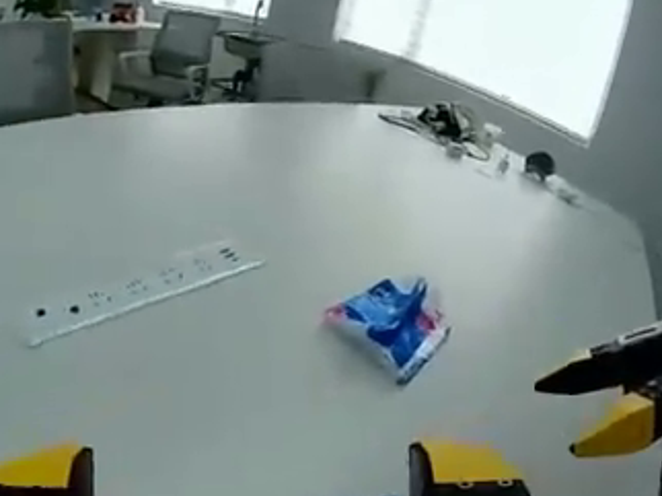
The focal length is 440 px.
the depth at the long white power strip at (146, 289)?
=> I'd estimate 16.1 inches.
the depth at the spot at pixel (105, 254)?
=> I'd estimate 17.0 inches.
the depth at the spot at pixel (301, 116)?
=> I'd estimate 46.2 inches.
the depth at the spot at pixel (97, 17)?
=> I'd estimate 110.1 inches.
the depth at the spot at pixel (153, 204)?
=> I'd estimate 21.8 inches.
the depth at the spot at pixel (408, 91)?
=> I'd estimate 97.4 inches.
